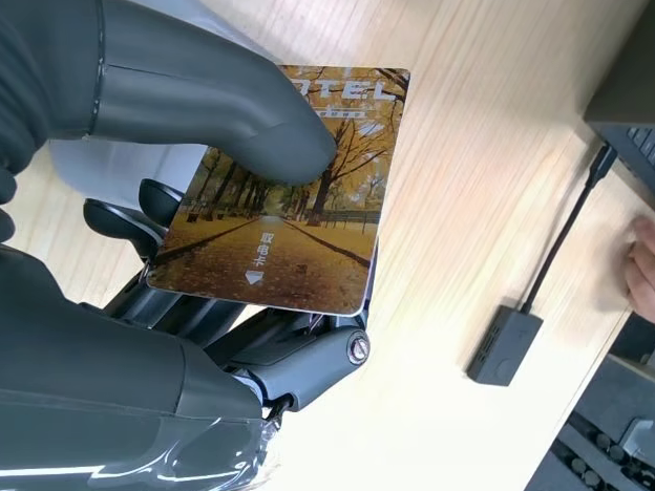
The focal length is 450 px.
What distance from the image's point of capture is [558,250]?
1.244 feet

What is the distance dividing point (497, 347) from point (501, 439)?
14.6 cm

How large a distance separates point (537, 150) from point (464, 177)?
72mm

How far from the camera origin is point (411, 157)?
0.278 metres

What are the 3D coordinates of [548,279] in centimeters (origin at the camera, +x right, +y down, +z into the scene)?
(19.6, 3.0, 40.1)

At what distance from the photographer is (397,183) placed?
279 mm

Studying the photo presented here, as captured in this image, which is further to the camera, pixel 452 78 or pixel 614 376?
pixel 614 376

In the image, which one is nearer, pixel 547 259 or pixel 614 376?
pixel 547 259

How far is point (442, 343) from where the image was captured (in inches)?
14.02

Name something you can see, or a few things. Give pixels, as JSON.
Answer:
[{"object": "room key", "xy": [286, 205]}]

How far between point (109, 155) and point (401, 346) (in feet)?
0.776

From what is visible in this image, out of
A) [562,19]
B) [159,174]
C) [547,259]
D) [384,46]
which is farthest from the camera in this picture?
[547,259]

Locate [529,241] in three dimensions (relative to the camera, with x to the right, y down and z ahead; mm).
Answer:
(164, -3, 367)

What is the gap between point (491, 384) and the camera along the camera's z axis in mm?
389

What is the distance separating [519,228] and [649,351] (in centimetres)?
294.5

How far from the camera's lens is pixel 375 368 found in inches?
12.90

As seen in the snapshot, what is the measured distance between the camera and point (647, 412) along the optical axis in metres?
3.006

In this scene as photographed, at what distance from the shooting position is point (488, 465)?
466 millimetres
